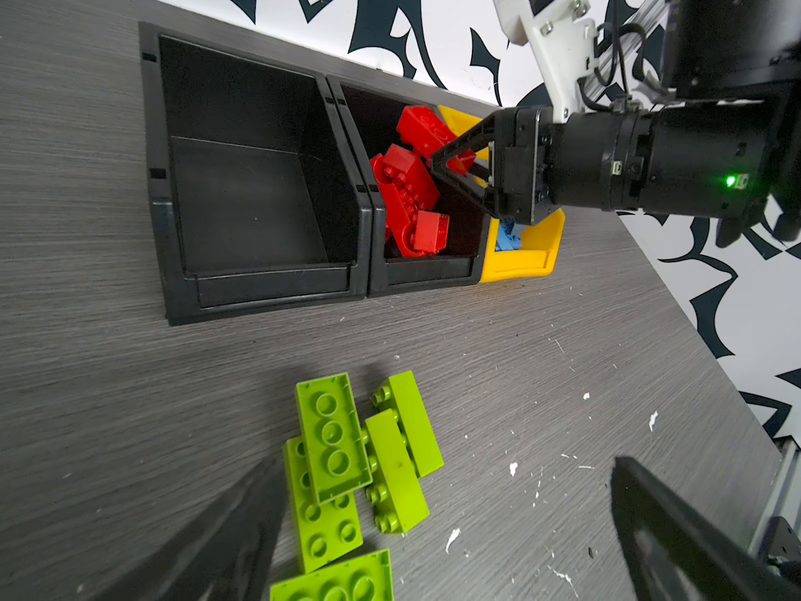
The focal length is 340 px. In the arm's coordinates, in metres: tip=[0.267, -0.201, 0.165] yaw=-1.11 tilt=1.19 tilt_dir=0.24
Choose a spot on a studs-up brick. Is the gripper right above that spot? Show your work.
Studs-up brick: at (327, 524)
Where the gripper would land: (325, 527)
Offset right in the picture ~ 0.000 m
Offset up in the picture ~ 0.001 m
Picture right, in the arm's axes = (cos(yaw), sin(yaw)) = (cos(-1.11), sin(-1.11)) = (0.445, -0.896)
Picture up, in the arm's axes = (-sin(yaw), cos(yaw)) = (0.896, 0.445)
Move = offset right * picture right + offset up * picture up = 0.000 * (0.445, -0.896) + 0.001 * (0.896, 0.445) = (0.001, 0.000) m
Goal = tip + move = (0.267, -0.201) + (0.001, 0.000) = (0.268, -0.201) m
Length of the move = sqrt(0.001**2 + 0.000**2) = 0.001 m
Lined up (within 0.02 m)? 0.001 < 0.02, so yes
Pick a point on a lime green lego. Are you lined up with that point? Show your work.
Lime green lego: at (337, 460)
Where the gripper would land: (325, 527)
Offset right in the picture ~ -0.002 m
Offset up in the picture ~ 0.030 m
Picture right, in the arm's axes = (cos(yaw), sin(yaw)) = (cos(-1.11), sin(-1.11)) = (0.445, -0.896)
Picture up, in the arm's axes = (-sin(yaw), cos(yaw)) = (0.896, 0.445)
Move = offset right * picture right + offset up * picture up = -0.002 * (0.445, -0.896) + 0.030 * (0.896, 0.445) = (0.026, 0.015) m
Goal = tip + move = (0.267, -0.201) + (0.026, 0.015) = (0.293, -0.186) m
Length of the move = sqrt(0.026**2 + 0.015**2) = 0.030 m
Lined up (within 0.02 m)? 0.030 >= 0.02, so no
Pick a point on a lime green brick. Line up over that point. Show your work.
Lime green brick: at (397, 497)
Where the gripper would land: (325, 527)
Offset right in the picture ~ 0.037 m
Offset up in the picture ~ 0.014 m
Picture right, in the arm's axes = (cos(yaw), sin(yaw)) = (cos(-1.11), sin(-1.11)) = (0.445, -0.896)
Picture up, in the arm's axes = (-sin(yaw), cos(yaw)) = (0.896, 0.445)
Move = offset right * picture right + offset up * picture up = 0.037 * (0.445, -0.896) + 0.014 * (0.896, 0.445) = (0.029, -0.027) m
Goal = tip + move = (0.267, -0.201) + (0.029, -0.027) = (0.296, -0.228) m
Length of the move = sqrt(0.029**2 + (-0.027)**2) = 0.040 m
Already lined up (within 0.02 m)? 0.040 >= 0.02, so no
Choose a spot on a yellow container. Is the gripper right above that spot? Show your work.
Yellow container: at (530, 261)
Where the gripper would land: (325, 527)
Offset right in the picture ~ 0.173 m
Offset up in the picture ~ 0.236 m
Picture right, in the arm's axes = (cos(yaw), sin(yaw)) = (cos(-1.11), sin(-1.11)) = (0.445, -0.896)
Picture up, in the arm's axes = (-sin(yaw), cos(yaw)) = (0.896, 0.445)
Move = offset right * picture right + offset up * picture up = 0.173 * (0.445, -0.896) + 0.236 * (0.896, 0.445) = (0.288, -0.050) m
Goal = tip + move = (0.267, -0.201) + (0.288, -0.050) = (0.555, -0.251) m
Length of the move = sqrt(0.288**2 + (-0.050)**2) = 0.292 m
Lined up (within 0.02 m)? 0.292 >= 0.02, so no
